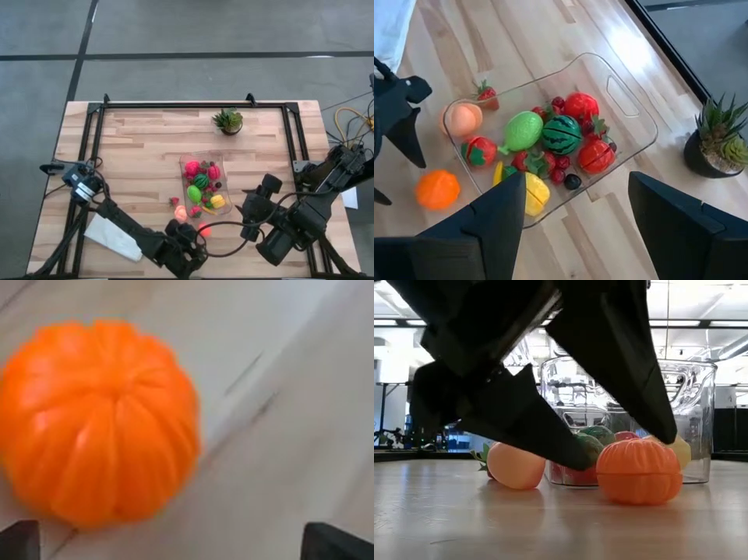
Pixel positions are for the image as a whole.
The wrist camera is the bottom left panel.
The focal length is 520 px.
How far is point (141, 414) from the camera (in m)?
0.115
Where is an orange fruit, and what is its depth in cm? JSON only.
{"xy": [95, 420], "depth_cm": 11.1}
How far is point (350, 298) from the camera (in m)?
0.206
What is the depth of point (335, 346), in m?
0.193
